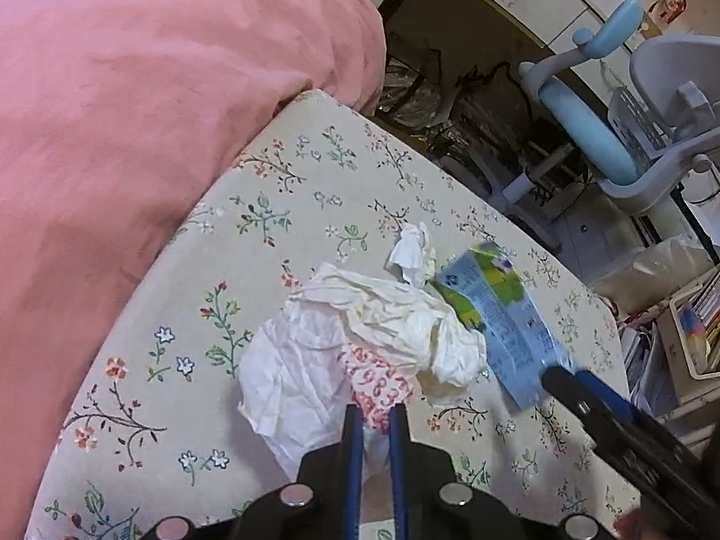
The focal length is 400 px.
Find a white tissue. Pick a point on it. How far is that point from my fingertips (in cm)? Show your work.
Where the fingertips would meet: pixel (374, 424), depth ≈ 13.1 cm
White tissue: pixel (349, 337), depth ≈ 15.6 cm
Ahead = object depth − fingertip depth = 15.6 − 13.1 = 2.5 cm
Right of the fingertips ≈ -1.0 cm
Down from the fingertips ≈ -2.8 cm
Straight-line distance = √(ahead² + right² + down²) = √(2.5² + (-1.0)² + (-2.8)²) = 3.9 cm
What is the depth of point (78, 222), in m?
0.145
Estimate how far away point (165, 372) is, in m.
0.167
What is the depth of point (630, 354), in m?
0.898
